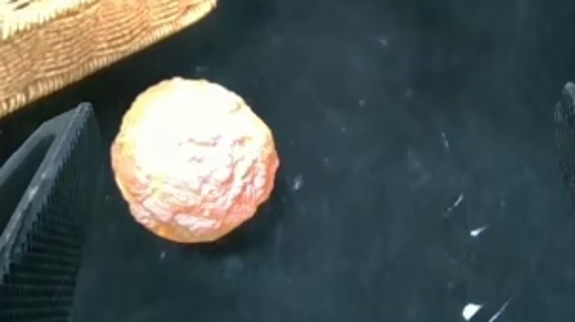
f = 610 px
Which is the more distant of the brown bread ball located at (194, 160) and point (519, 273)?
Point (519, 273)
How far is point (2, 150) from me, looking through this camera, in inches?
About 11.2 in
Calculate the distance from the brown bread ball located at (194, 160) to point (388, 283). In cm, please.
About 12.2 cm
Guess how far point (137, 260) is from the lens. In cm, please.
About 28.0 cm
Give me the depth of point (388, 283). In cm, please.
About 31.0 cm
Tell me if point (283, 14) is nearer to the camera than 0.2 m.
Nope
